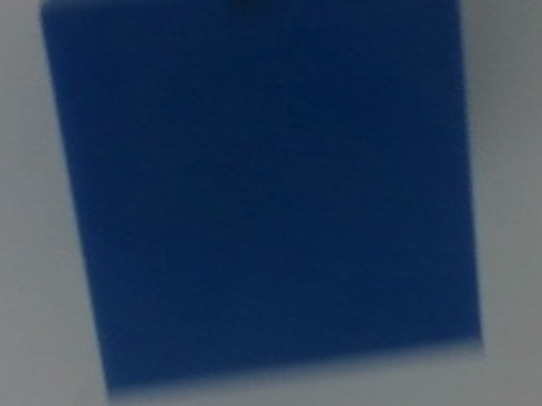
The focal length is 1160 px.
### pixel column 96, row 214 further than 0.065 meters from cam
Yep.

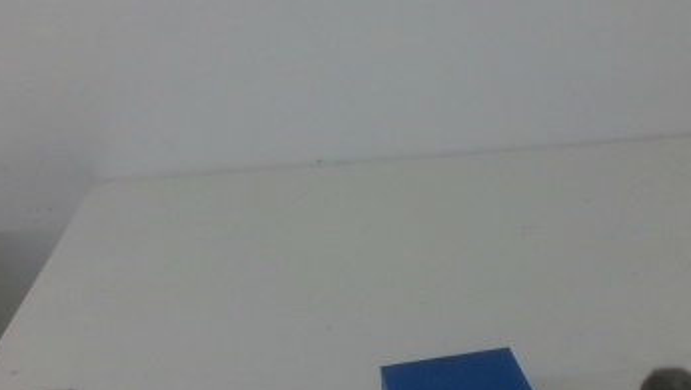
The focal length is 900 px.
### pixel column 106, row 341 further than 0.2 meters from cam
Yep.

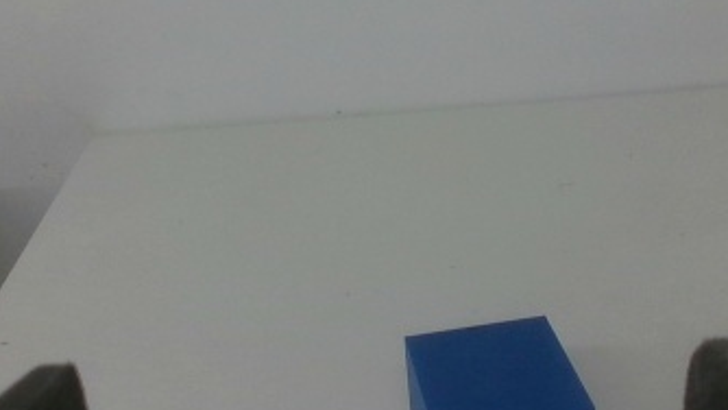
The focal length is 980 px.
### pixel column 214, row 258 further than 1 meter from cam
Nope.

